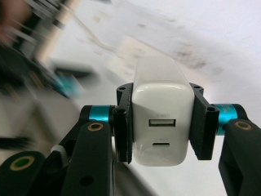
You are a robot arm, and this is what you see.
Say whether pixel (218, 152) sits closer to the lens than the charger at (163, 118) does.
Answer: no
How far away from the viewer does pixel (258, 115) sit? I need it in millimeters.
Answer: I'd say 253 mm.
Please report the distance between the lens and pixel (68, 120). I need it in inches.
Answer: Approximately 22.5 in.
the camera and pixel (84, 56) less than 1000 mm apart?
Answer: yes
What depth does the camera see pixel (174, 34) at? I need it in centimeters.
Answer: 36.2 cm.
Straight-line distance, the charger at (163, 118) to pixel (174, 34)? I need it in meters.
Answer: approx 0.312 m
